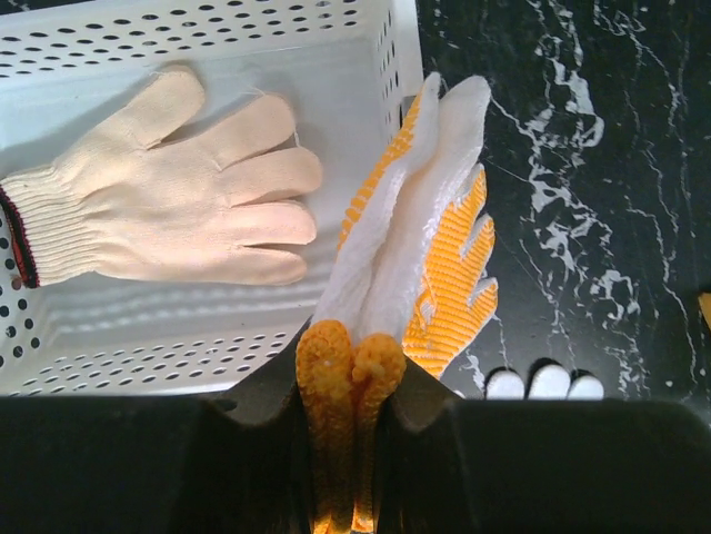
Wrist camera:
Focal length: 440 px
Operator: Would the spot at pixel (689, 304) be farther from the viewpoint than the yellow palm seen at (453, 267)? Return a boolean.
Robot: true
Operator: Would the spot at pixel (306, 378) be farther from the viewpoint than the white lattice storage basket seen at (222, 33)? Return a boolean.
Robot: false
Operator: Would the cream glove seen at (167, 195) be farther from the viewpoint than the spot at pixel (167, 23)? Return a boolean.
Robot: true
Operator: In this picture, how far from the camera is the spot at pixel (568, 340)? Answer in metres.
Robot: It's 0.335 metres away.
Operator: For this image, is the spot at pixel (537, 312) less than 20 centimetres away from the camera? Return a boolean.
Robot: false
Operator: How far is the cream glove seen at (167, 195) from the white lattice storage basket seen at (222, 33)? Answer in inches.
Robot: My estimate is 4.3 inches.
